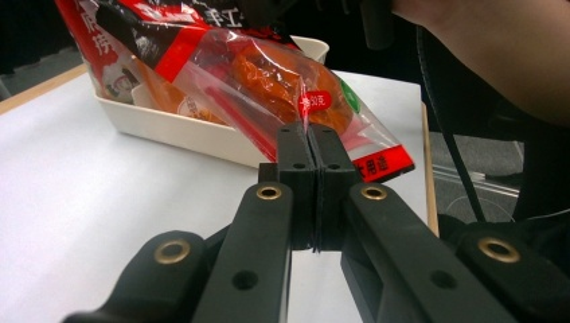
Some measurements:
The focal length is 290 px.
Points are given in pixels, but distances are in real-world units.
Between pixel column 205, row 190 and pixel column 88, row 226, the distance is 9.9 cm.
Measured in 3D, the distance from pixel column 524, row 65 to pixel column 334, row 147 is 26.7 cm.
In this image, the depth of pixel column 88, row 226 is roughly 24.2 cm.
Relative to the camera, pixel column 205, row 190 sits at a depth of 27.6 cm.
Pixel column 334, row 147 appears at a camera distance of 10.0 cm.
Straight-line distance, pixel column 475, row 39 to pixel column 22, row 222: 42.0 cm.
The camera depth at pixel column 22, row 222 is 24.4 cm.
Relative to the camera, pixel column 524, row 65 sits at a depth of 25.9 cm.
